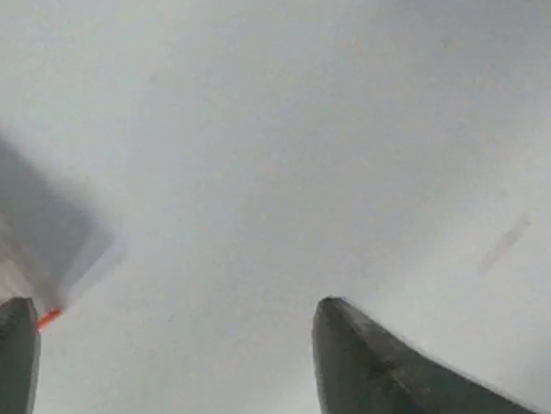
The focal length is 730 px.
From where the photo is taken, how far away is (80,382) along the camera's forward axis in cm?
26.3

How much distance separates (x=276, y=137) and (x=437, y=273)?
76 mm

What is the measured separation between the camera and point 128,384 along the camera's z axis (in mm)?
265

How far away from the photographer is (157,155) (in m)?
0.257

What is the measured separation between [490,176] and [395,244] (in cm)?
4.0

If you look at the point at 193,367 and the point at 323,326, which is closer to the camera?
the point at 323,326

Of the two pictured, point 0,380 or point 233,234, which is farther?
point 233,234

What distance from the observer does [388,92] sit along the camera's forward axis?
0.262 m

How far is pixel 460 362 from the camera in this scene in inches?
10.85

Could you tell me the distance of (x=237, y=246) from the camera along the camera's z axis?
263mm

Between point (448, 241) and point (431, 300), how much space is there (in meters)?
0.022

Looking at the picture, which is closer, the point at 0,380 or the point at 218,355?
the point at 0,380

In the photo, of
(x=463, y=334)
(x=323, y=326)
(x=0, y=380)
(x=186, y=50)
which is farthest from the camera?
(x=463, y=334)

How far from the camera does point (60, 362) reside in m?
0.262

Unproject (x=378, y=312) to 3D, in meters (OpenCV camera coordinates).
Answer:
(0.036, 0.038, 0.271)

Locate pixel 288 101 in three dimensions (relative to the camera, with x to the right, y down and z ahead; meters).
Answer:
(0.003, -0.037, 0.259)

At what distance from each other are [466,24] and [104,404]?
186 millimetres

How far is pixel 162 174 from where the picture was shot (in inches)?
10.15

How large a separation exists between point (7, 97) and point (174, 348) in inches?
4.26

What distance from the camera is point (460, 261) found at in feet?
0.890

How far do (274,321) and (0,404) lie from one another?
0.161 meters

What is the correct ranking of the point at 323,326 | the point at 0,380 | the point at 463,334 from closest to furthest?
the point at 0,380, the point at 323,326, the point at 463,334

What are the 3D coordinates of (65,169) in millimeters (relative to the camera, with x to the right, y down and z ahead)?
(-75, -13, 254)
